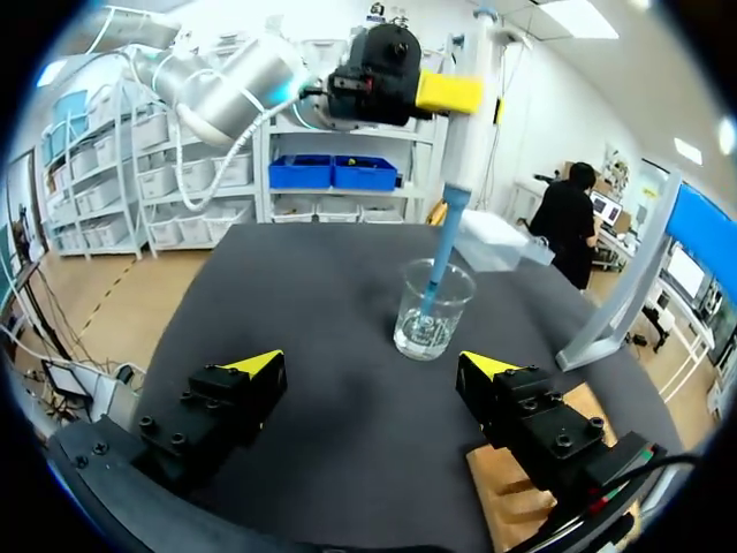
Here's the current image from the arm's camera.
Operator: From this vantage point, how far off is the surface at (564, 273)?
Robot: Estimated at 48.6 in.
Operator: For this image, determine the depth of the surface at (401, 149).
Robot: 77.6 in from the camera.
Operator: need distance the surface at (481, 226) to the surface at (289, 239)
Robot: 13.3 in
